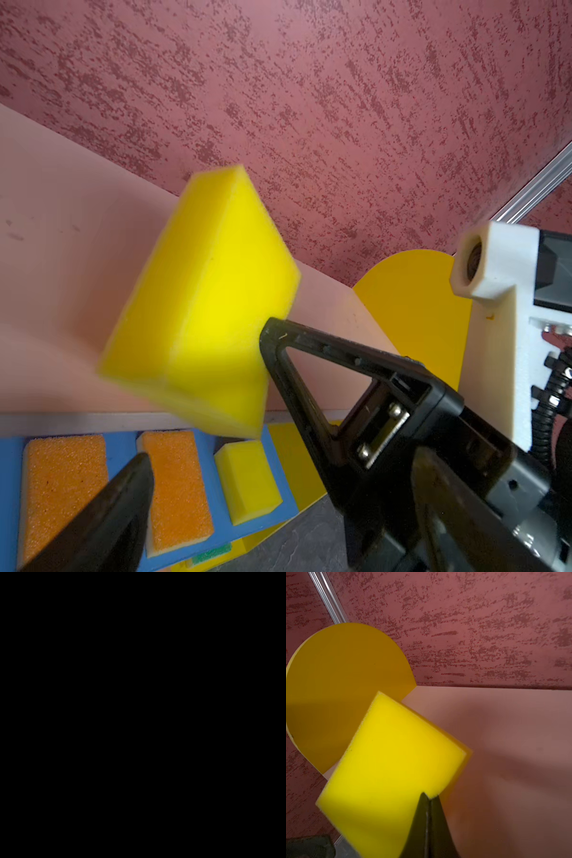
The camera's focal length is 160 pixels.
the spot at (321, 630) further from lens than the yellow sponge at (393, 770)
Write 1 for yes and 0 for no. 1
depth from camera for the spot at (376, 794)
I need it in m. Around 0.101 meters.
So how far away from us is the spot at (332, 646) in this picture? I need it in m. Around 0.186 meters.
